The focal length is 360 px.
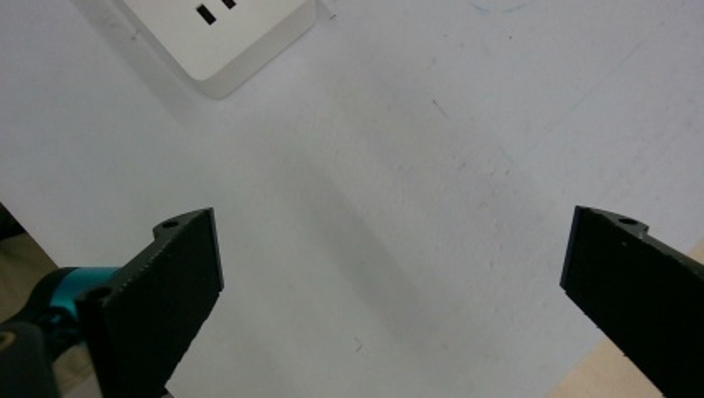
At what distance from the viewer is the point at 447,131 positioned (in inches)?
9.04

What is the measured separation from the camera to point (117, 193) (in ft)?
0.703

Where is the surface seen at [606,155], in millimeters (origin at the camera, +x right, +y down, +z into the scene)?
(168, -29, 235)

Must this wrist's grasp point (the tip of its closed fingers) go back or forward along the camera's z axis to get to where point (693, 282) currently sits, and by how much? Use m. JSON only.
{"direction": "back", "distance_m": 0.050}

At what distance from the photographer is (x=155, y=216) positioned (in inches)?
8.46

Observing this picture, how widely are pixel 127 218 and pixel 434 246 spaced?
7.33 inches

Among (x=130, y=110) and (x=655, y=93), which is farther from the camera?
(x=655, y=93)

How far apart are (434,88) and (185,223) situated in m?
0.189

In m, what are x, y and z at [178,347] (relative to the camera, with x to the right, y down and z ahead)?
(-0.037, 0.032, 0.077)

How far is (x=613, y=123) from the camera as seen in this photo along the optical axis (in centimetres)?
23.7

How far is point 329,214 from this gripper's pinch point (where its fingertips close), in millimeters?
111

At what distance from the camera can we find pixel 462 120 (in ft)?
0.757

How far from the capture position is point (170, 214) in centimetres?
21.6

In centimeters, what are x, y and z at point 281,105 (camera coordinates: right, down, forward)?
(-4.3, -5.8, 22.4)

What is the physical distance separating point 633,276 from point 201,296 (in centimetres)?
9.7

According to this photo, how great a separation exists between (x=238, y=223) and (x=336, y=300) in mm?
76

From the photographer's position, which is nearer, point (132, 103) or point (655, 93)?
point (132, 103)

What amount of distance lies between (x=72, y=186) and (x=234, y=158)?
0.318 feet

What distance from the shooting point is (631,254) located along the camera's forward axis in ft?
0.249

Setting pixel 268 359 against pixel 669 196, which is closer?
pixel 268 359

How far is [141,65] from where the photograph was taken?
0.722ft

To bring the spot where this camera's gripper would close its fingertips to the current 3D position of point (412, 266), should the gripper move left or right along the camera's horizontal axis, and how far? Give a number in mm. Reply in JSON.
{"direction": "right", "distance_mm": 29}

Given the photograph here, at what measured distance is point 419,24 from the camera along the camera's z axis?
0.233 metres

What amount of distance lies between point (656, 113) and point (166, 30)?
1.015 feet

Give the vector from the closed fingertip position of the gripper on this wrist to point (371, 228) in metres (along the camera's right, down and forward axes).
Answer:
(0.003, 0.012, 0.110)
